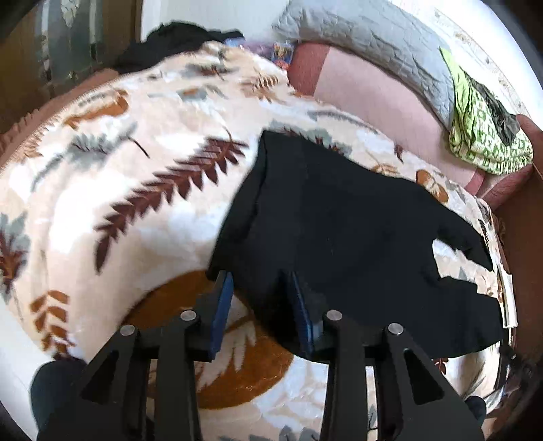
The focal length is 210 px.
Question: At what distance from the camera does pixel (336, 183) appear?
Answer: 245 millimeters

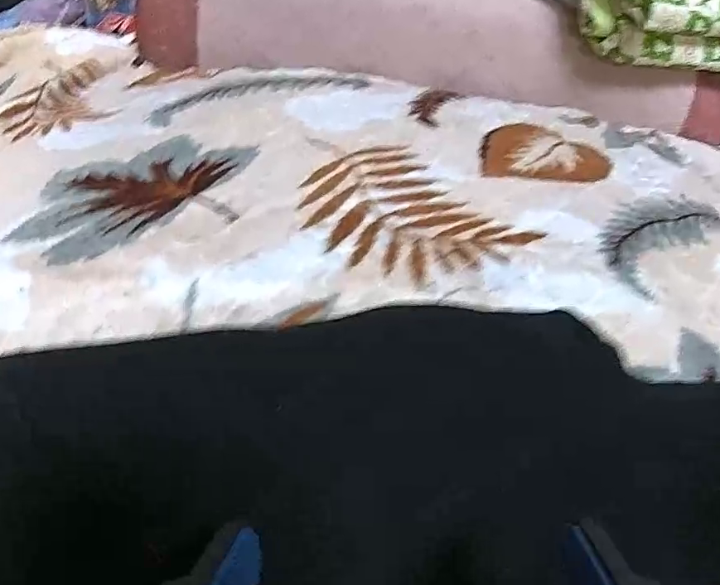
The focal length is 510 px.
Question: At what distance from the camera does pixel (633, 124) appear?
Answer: 575 millimeters

